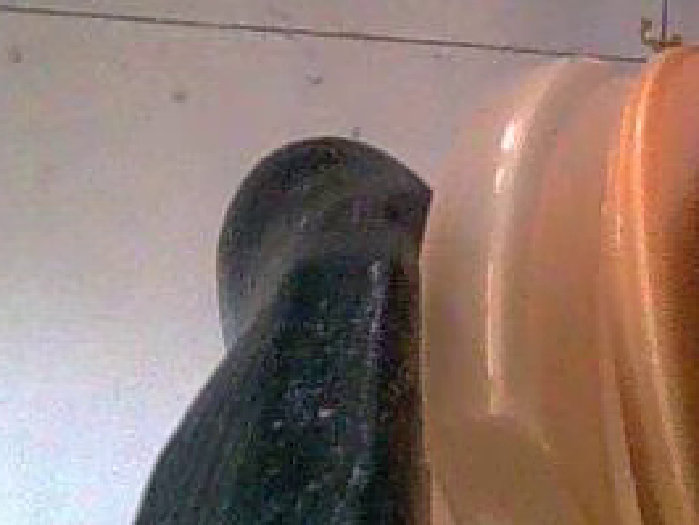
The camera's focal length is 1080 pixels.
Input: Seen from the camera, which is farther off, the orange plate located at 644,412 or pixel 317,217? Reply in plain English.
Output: Of the orange plate located at 644,412 and pixel 317,217, the more remote from the camera is pixel 317,217.
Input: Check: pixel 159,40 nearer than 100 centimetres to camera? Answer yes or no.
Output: Yes
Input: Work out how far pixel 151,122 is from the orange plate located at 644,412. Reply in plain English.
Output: As the crow flies, pixel 151,122 to the orange plate located at 644,412 is 61.4 centimetres.
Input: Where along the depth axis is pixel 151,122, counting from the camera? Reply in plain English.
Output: In camera coordinates, pixel 151,122 has a depth of 66.2 centimetres.
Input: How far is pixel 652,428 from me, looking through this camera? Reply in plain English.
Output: Pixel 652,428 lies at roughly 7.0 centimetres from the camera.
